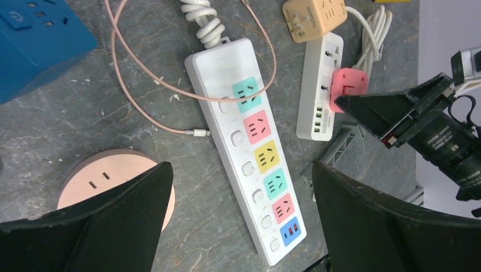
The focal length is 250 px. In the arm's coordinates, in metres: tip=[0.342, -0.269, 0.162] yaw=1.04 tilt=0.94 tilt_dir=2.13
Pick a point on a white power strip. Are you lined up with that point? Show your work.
White power strip: pixel (223, 67)
Where the gripper would land, going straight down: (170, 143)
Gap right in the picture: about 0.050 m
Gap up in the picture: about 0.084 m
Picture right, in the arm's axes = (cos(yaw), sin(yaw)) = (cos(1.04), sin(1.04)) = (0.506, 0.862)
Picture up, in the arm's axes = (-sin(yaw), cos(yaw)) = (-0.862, 0.506)
Move = gap right * picture right + gap up * picture up = 0.050 * (0.506, 0.862) + 0.084 * (-0.862, 0.506) = (-0.047, 0.086) m
New position = tip + move = (0.342, -0.269) + (-0.047, 0.086) = (0.295, -0.183) m
Distance to move = sqrt((-0.047)^2 + 0.086^2) = 0.098 m
Lined up (within 0.02 m)? 0.098 >= 0.02, so no
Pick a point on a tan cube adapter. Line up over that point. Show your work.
Tan cube adapter: pixel (315, 16)
Where the gripper would land, going straight down: (170, 143)
Gap right in the picture: about 0.165 m
Gap up in the picture: about 0.153 m
Picture right, in the arm's axes = (cos(yaw), sin(yaw)) = (cos(1.04), sin(1.04)) = (0.506, 0.862)
Picture up, in the arm's axes = (-sin(yaw), cos(yaw)) = (-0.862, 0.506)
Move = gap right * picture right + gap up * picture up = 0.165 * (0.506, 0.862) + 0.153 * (-0.862, 0.506) = (-0.048, 0.220) m
New position = tip + move = (0.342, -0.269) + (-0.048, 0.220) = (0.294, -0.049) m
Distance to move = sqrt((-0.048)^2 + 0.220^2) = 0.225 m
Lined up before moving (within 0.02 m)? 0.225 >= 0.02, so no
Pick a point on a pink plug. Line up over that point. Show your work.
Pink plug: pixel (349, 79)
Where the gripper would land, going straight down: (170, 143)
Gap right in the picture: about 0.251 m
Gap up in the picture: about 0.085 m
Picture right, in the arm's axes = (cos(yaw), sin(yaw)) = (cos(1.04), sin(1.04)) = (0.506, 0.862)
Picture up, in the arm's axes = (-sin(yaw), cos(yaw)) = (-0.862, 0.506)
Move = gap right * picture right + gap up * picture up = 0.251 * (0.506, 0.862) + 0.085 * (-0.862, 0.506) = (0.054, 0.259) m
New position = tip + move = (0.342, -0.269) + (0.054, 0.259) = (0.396, -0.010) m
Distance to move = sqrt(0.054^2 + 0.259^2) = 0.265 m
Lined up before moving (within 0.02 m)? 0.265 >= 0.02, so no
